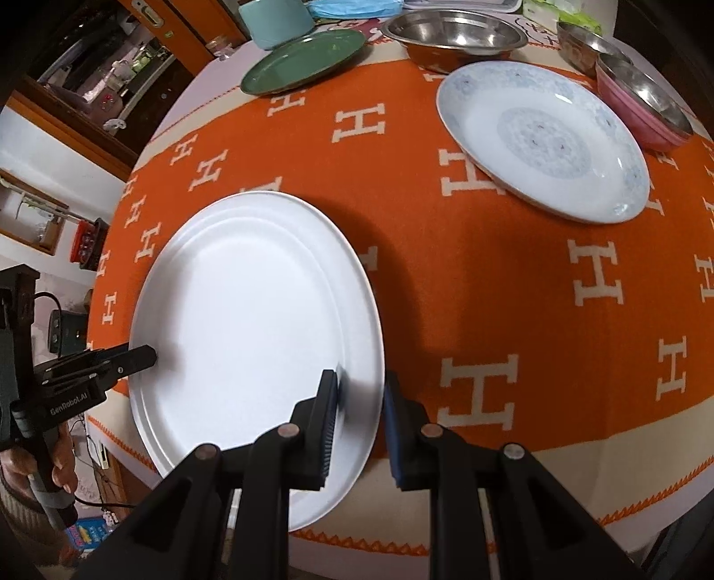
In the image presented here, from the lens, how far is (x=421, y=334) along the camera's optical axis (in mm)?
150

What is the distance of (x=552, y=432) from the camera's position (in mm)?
116

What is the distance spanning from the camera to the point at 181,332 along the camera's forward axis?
0.180 meters

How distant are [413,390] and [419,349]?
0.024 m

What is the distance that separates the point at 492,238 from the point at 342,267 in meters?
0.096

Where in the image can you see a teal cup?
(274, 19)

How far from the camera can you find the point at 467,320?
0.475 ft

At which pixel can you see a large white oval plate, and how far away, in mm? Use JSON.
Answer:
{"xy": [254, 312], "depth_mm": 160}

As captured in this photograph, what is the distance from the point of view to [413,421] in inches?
3.34

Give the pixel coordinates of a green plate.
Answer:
[303, 62]

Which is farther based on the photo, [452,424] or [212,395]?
[212,395]

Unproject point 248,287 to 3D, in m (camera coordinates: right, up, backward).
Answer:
(-0.070, 0.013, -0.164)

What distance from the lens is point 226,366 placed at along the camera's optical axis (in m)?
0.162

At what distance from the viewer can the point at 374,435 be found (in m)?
0.110

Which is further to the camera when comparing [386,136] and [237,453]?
[386,136]

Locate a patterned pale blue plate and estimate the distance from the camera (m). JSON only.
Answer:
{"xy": [545, 138], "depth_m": 0.144}

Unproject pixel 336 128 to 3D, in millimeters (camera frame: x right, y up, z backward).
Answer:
(-19, 157, -202)

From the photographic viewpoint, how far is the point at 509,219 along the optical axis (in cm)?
14.9

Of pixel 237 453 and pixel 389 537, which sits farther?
pixel 389 537

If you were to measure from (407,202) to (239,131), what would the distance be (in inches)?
8.97

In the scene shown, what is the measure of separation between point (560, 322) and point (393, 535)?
0.166 meters
